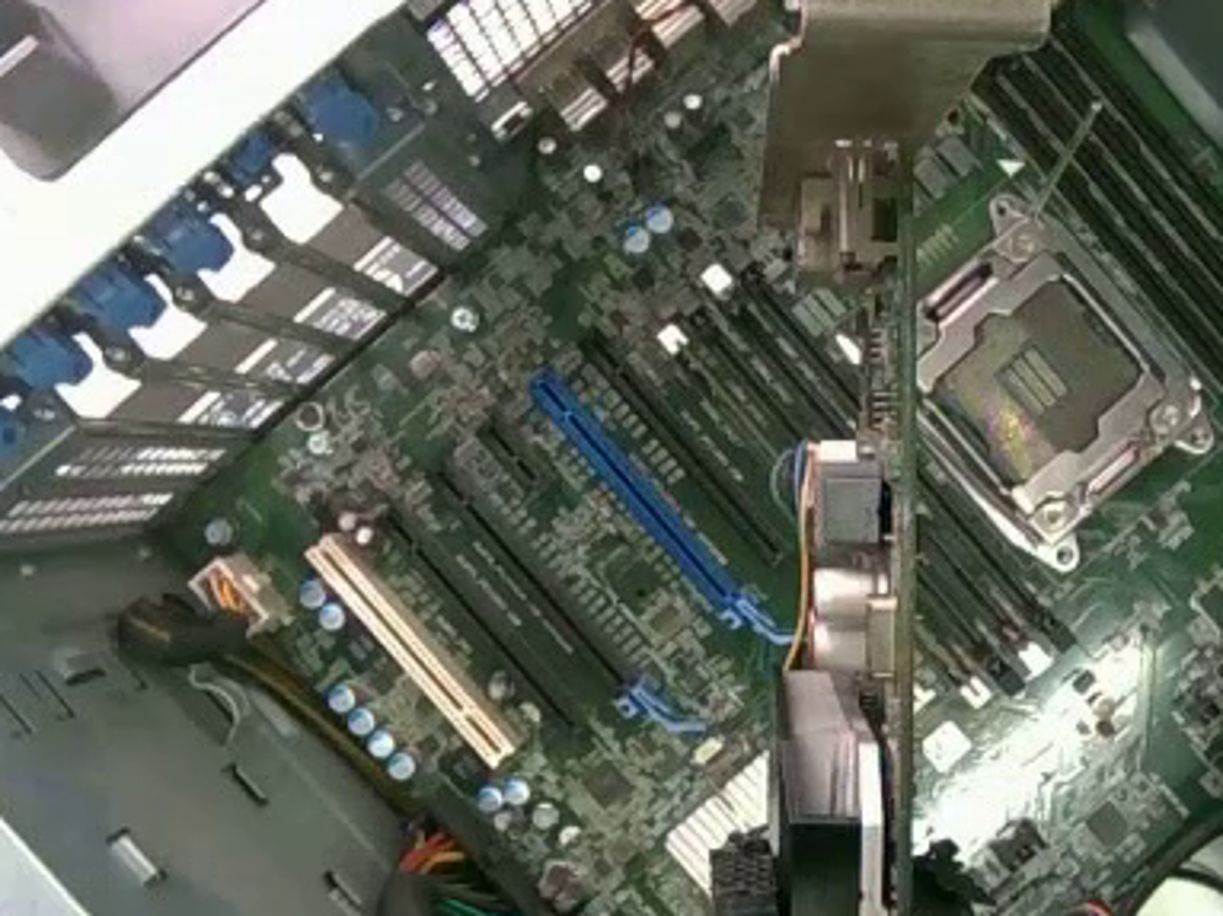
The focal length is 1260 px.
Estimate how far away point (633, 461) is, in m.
0.39
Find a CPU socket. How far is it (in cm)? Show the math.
Location: (1055, 394)
Edge pixels: (949, 279), (1126, 484)
Size in the image = √((1126 − 949)² + (484 − 279)²) = 271 px
True size ≈ 8.4 cm
Depth = focal length × true size ÷ size in the image = 1260 × 8.4 ÷ 271 = 39.1 cm
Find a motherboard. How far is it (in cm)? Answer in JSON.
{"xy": [515, 537], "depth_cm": 38.7}
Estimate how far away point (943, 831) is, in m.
0.39
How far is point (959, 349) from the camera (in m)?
0.39
